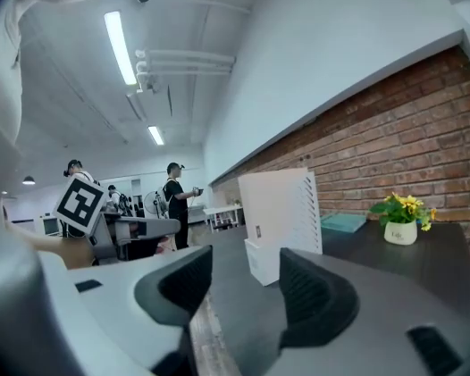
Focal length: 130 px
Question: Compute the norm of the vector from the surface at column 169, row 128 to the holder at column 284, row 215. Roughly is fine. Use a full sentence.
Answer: The straight-line distance between the surface at column 169, row 128 and the holder at column 284, row 215 is 455 cm.

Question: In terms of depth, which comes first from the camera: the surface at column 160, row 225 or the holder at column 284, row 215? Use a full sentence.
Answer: Between the surface at column 160, row 225 and the holder at column 284, row 215, the lens is nearest to the surface at column 160, row 225.

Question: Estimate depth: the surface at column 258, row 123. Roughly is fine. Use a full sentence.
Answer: The range from the camera to the surface at column 258, row 123 is 120 cm.

